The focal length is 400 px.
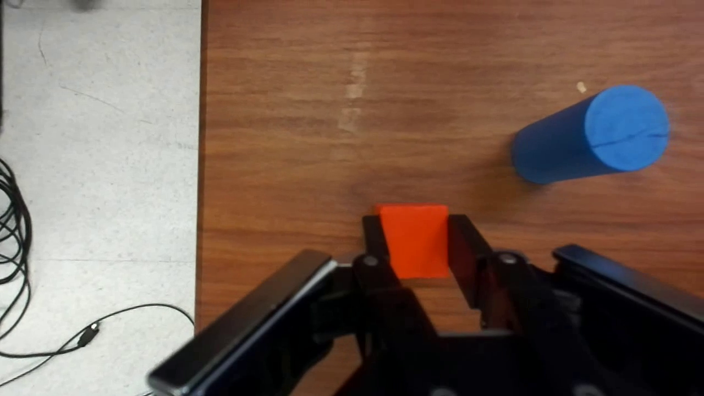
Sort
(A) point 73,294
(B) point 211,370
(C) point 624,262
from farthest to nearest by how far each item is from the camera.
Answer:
(A) point 73,294 → (C) point 624,262 → (B) point 211,370

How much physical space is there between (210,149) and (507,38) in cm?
15.9

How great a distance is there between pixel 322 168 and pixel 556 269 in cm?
11.5

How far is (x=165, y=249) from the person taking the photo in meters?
0.93

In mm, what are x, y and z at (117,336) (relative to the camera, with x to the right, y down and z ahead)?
(-529, 317, 917)

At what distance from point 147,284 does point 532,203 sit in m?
0.93

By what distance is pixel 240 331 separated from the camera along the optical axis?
94mm

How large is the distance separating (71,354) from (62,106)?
0.57 meters

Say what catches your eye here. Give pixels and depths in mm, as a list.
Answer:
- orange block [416,240]: 166 mm

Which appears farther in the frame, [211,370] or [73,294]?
[73,294]

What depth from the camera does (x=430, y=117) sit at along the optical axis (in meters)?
0.20

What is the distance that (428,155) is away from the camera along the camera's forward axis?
200 mm

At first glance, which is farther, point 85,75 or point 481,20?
point 85,75

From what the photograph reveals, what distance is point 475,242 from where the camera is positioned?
0.468 ft

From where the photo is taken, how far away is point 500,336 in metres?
0.10

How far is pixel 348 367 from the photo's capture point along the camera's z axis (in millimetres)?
198

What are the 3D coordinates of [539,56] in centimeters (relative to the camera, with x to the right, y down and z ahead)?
(9.4, -7.1, 20.2)

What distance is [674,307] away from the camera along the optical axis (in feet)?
0.33
